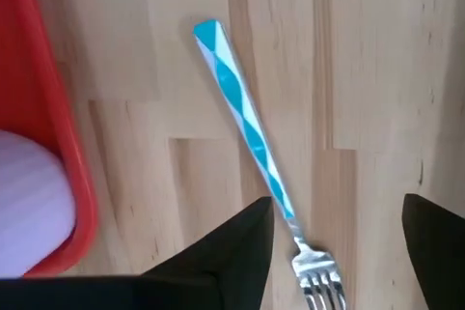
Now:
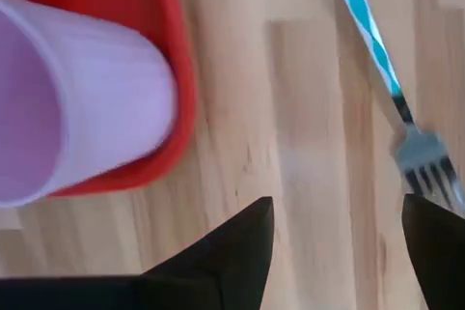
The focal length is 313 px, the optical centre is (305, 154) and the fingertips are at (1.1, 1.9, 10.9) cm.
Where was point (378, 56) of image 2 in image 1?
[274, 190]
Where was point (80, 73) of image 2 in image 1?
out of view
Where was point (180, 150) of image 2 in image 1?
[90, 238]
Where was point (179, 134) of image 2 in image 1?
[86, 225]
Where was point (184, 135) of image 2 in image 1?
[92, 225]
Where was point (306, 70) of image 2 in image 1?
[210, 186]
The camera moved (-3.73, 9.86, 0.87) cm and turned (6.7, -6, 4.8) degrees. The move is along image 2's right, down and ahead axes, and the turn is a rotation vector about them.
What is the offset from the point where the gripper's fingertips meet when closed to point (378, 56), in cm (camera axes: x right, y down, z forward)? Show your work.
Match in image 1: (274, 190)
Lens distortion: small
Without the rotation = (274, 190) rotated by (-6.7, 6, -4.8) degrees = (311, 229)
Parallax in y = 229 - 56 = 173 px
Pixels from centre = 229 - 154 = 75 px
Depth = (focal length * move down - pixels from centre * move ahead) / parallax = (313 * 9.86 - 75 * 0.87) / 173 = (3086.18 - 65.25) / 173 = 3020.93 / 173 = 17.5 cm
Right of the camera = (x - centre x) * depth / focal length = (378 - 305) * 17.5 / 313 = 4.1 cm
Down from the camera = (y - centre y) * depth / focal length = (56 - 154) * 17.5 / 313 = -5.5 cm
Offset = (right, down, depth) - fingertips = (4.1, -5.5, 17.5) - (1.1, 1.9, 10.9) = (3.0, -7.4, 6.6) cm
Between the fingers? no
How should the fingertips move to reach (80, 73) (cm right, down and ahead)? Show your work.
Match in image 1: out of view, so can't triangulate
Depth by eye: about 12.3 cm
Right of the camera = (x - centre x) * depth / focal length = (80 - 305) * 12.3 / 313 = -8.8 cm
Down from the camera = (y - centre y) * depth / focal length = (73 - 154) * 12.3 / 313 = -3.2 cm
Offset = (right, down, depth) - fingertips = (-8.8, -3.2, 12.3) - (1.1, 1.9, 10.9) = (-9.9, -5.1, 1.4) cm
Between the fingers? no
